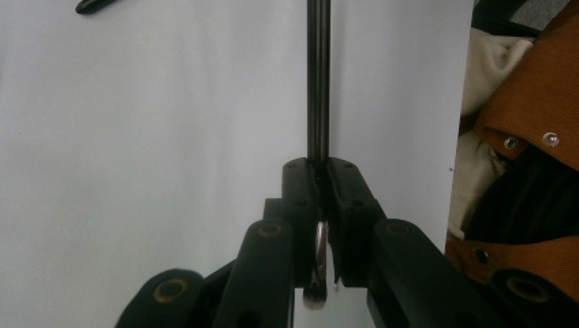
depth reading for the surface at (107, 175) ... 7.1 inches
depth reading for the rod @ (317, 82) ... 3.3 inches
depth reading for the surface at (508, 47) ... 11.0 inches
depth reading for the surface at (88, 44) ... 7.3 inches
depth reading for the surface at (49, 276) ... 6.7 inches
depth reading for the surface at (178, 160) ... 7.2 inches
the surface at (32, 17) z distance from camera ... 7.2 inches
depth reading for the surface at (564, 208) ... 9.0 inches
